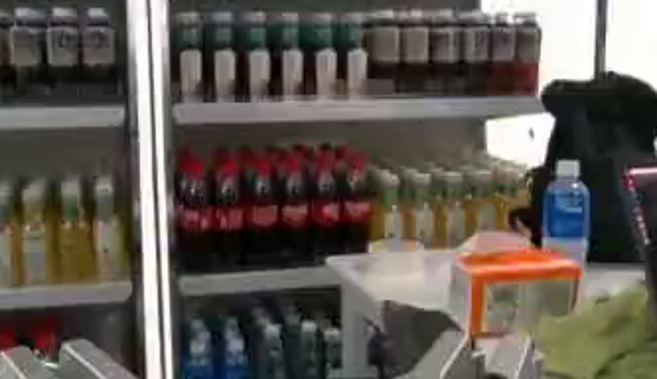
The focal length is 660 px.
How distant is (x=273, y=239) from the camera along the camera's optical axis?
1.422 m

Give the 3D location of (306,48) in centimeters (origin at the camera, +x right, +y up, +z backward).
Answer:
(-5.1, 30.7, -143.3)

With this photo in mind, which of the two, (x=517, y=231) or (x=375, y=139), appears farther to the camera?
(x=375, y=139)

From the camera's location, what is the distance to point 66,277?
1288 millimetres

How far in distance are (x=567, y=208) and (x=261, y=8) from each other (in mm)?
987

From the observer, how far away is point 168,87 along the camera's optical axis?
1204 mm

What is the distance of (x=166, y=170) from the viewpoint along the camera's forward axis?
3.951ft

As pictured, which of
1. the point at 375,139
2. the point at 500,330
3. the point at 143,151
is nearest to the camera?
the point at 500,330

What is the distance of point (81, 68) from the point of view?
4.261ft

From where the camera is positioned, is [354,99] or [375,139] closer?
[354,99]

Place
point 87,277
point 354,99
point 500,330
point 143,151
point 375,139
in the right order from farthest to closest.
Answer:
point 375,139, point 354,99, point 87,277, point 143,151, point 500,330

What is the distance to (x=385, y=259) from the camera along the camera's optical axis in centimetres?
117.2

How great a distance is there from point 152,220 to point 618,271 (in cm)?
83.1

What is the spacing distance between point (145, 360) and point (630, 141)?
3.375ft

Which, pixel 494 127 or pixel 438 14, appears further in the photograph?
pixel 494 127

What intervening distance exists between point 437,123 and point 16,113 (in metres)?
1.121

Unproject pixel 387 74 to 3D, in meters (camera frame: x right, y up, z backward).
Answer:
(0.129, 0.261, -1.509)

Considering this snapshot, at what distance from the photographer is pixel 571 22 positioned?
2.130m

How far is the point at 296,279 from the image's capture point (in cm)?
139.9

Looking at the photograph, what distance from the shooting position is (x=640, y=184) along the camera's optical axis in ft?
2.346

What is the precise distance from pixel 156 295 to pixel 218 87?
0.457m

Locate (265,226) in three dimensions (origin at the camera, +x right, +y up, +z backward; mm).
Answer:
(-138, -78, -1398)

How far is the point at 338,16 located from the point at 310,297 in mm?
669
